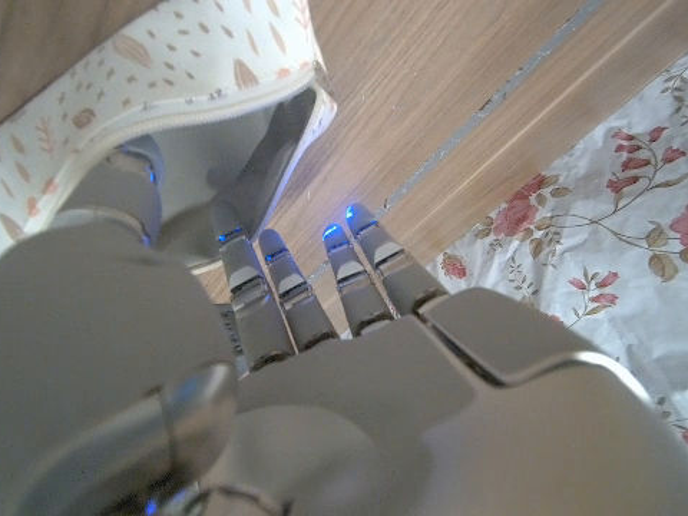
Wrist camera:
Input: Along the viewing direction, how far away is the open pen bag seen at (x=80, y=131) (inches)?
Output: approx. 4.2 in
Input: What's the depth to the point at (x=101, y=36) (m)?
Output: approx. 0.111 m
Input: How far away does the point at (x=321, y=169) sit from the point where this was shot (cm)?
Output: approx. 23.1 cm
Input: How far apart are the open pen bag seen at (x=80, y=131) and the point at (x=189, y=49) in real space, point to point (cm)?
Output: approx. 4.7 cm
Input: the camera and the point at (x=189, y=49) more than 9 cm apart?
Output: yes
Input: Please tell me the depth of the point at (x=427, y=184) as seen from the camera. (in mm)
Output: approx. 334 mm
